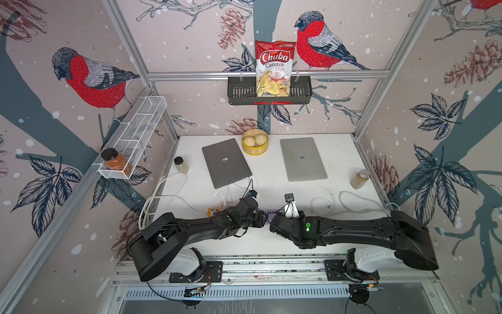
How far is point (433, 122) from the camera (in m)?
0.736
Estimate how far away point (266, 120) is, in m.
1.206
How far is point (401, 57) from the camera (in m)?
0.869
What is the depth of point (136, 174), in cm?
89.3
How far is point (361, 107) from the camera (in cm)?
114.9
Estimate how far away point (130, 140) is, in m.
0.782
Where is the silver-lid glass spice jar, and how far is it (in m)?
(359, 179), 0.927 m
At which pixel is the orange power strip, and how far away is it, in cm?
(211, 210), 88.1 cm
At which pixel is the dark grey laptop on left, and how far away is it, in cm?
(226, 164), 108.0 cm
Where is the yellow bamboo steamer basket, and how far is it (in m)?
(255, 141), 1.131 m
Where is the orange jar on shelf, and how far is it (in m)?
(122, 159), 0.647 m
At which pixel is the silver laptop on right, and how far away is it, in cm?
(302, 160), 109.1 cm
